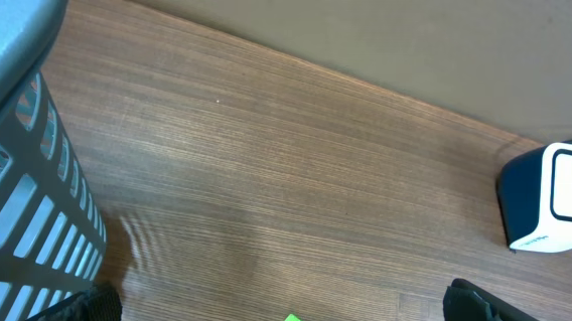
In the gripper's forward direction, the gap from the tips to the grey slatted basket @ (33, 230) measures 4.8 centimeters.
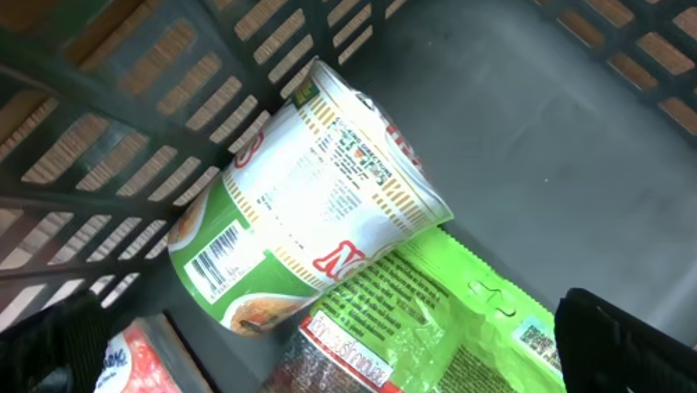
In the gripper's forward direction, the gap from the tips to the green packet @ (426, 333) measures 9.7 centimeters.
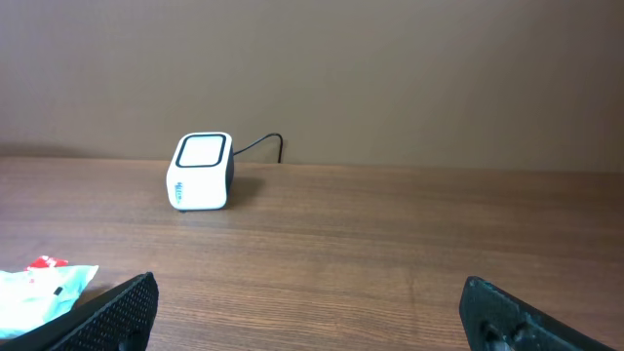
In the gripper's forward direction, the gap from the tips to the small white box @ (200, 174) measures 35.6 centimeters.
